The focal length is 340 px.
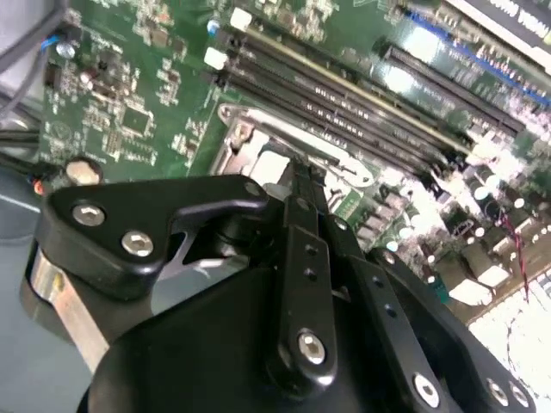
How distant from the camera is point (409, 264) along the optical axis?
0.838ft

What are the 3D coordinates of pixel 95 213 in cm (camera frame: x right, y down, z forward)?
(-3.9, 0.2, 7.4)

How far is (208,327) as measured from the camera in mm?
66

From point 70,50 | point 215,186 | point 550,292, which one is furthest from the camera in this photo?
point 550,292

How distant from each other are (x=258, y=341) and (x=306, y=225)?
0.047 m

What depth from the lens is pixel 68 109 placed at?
0.641 ft

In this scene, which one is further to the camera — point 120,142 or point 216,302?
point 120,142

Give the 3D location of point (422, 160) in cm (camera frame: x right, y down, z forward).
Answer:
(8.7, -2.6, 20.0)

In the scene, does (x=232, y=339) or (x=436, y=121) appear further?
(x=436, y=121)

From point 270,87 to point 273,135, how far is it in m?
0.027

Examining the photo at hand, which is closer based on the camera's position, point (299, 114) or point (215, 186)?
point (215, 186)

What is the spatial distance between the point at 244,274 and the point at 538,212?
0.218m

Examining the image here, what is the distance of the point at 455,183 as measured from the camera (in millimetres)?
192

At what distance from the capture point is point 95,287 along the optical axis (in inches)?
2.76

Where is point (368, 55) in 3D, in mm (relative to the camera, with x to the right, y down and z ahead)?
(47, -75, 172)

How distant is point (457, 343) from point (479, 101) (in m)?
0.138

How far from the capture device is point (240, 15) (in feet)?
0.486

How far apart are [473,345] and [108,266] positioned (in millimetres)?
91

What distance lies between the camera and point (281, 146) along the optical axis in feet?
0.655

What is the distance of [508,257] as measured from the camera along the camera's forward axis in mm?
225

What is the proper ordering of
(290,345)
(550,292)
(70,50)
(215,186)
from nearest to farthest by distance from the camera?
(290,345), (215,186), (70,50), (550,292)

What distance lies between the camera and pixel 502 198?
218mm

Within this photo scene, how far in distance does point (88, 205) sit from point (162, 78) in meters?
0.129
